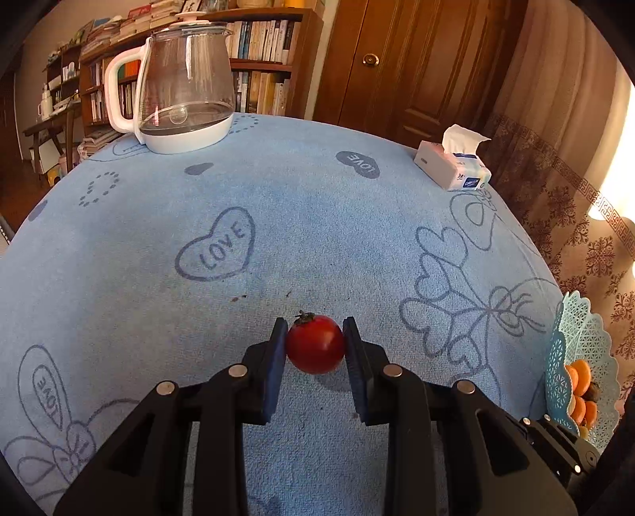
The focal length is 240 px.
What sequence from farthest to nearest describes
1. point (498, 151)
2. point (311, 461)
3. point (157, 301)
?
point (498, 151) > point (157, 301) > point (311, 461)

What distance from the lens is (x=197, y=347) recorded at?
129 mm

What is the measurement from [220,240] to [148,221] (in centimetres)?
7.6

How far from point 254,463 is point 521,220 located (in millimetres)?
1063

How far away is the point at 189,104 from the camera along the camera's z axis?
0.797ft

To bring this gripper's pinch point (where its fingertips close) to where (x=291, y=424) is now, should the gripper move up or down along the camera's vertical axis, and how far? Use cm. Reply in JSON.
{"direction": "down", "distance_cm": 5.4}

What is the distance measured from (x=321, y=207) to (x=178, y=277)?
0.480 feet

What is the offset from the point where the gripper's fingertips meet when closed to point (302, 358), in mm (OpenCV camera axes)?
(-5, 10, -24)

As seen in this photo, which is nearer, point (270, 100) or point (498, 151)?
point (498, 151)

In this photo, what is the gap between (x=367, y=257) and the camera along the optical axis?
0.205 metres

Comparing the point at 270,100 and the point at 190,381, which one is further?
the point at 270,100

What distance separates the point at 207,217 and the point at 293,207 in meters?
0.081

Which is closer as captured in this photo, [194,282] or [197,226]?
[194,282]

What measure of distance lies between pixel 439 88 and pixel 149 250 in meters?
1.242

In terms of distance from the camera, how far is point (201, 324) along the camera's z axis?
140mm

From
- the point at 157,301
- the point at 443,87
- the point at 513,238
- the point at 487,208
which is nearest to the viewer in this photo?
the point at 157,301

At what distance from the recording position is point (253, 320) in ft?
0.492

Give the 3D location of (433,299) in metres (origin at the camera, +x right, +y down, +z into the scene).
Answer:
(0.100, 0.032, 0.188)

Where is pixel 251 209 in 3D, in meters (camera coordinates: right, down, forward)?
(-0.057, -0.047, 0.215)

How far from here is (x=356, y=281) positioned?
0.187 meters

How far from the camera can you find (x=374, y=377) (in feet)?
0.247

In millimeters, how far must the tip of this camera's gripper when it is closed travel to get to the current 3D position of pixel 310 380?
35

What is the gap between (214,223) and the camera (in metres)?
0.196

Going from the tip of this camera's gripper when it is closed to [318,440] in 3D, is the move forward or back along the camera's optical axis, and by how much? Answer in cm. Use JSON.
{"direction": "back", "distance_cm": 2.3}

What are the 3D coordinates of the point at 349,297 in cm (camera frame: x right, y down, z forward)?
(2.6, 2.6, 17.5)

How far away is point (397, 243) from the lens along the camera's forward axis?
224 mm

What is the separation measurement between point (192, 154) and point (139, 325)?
23.1 cm
